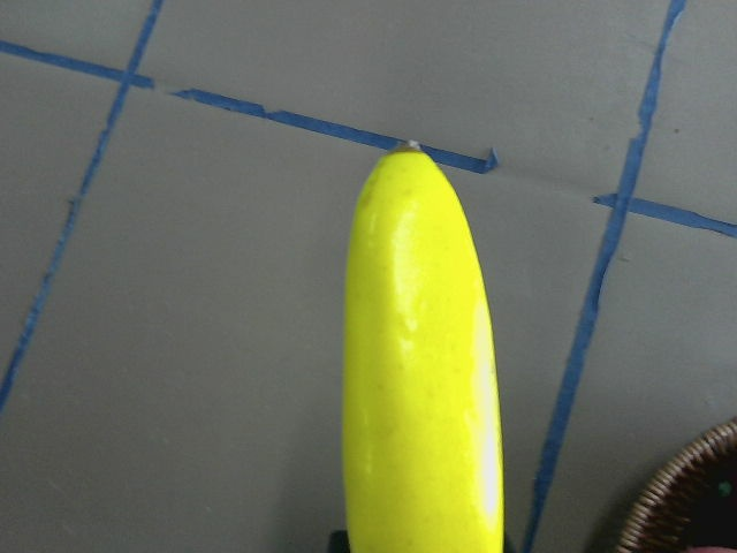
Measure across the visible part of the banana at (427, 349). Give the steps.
Actual size ≈ 3.5 cm
Opposite edges: (344, 352), (491, 348)
Size in pixels = √((491 − 344)² + (352 − 348)²) = 147 px
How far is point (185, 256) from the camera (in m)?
0.408
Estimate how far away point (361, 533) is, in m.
0.114
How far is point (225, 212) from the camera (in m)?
0.408
